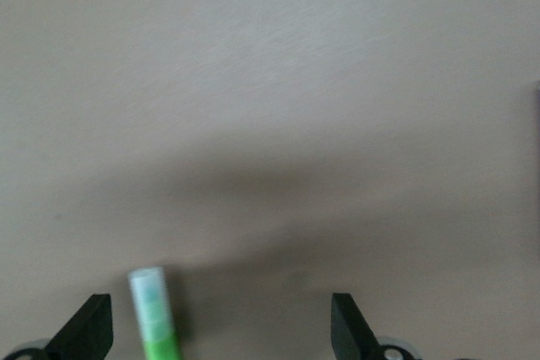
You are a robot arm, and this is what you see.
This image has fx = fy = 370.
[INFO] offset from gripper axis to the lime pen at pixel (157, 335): left: 3.3 cm / down: 2.6 cm
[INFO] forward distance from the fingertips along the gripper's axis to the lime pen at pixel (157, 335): 1.7 cm
